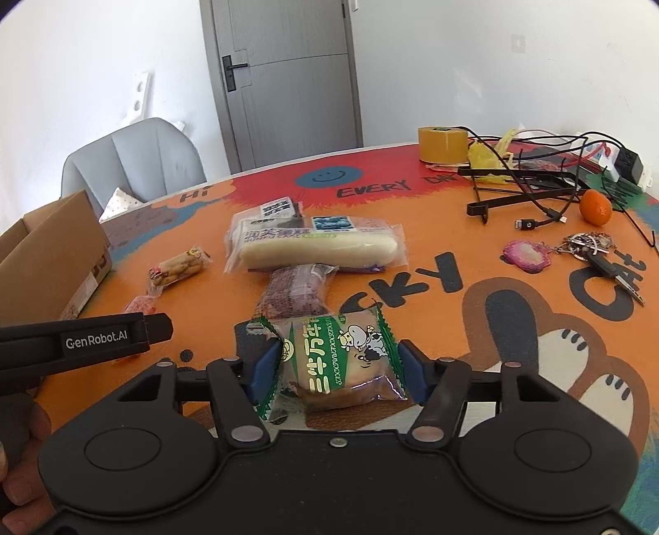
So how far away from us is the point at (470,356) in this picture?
156 millimetres.
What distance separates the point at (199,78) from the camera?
1371 millimetres.
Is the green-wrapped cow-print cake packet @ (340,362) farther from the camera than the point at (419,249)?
No.
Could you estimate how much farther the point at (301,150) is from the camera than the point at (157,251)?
1507 millimetres.
